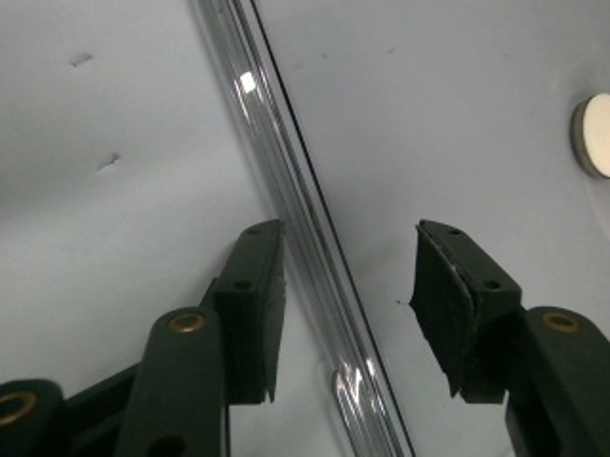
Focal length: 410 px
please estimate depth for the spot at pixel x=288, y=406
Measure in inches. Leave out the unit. 4.2
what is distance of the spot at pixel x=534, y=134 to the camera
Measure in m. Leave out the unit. 0.159
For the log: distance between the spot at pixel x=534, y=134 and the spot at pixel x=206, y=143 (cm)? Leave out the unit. 12.9
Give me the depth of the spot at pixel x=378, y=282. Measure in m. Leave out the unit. 0.121
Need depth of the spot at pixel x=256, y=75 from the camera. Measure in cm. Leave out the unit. 10.7
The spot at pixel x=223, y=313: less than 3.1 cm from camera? no
